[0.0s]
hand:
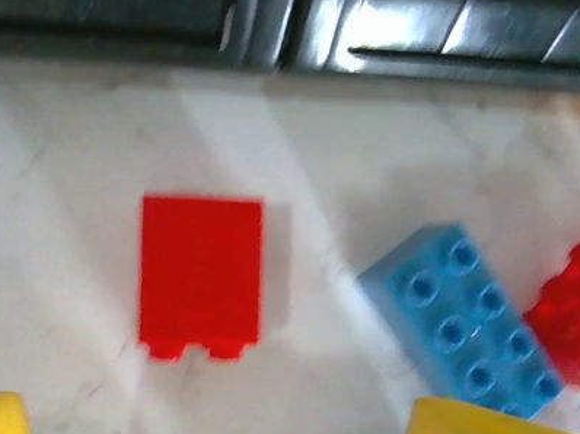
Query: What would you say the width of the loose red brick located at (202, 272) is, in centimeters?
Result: 3 cm
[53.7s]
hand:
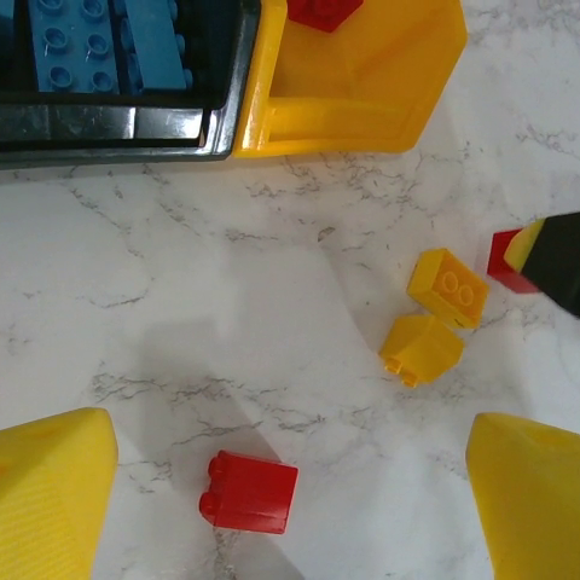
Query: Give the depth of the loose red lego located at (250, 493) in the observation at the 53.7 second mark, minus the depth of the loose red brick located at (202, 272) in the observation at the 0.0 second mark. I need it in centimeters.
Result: 7 cm
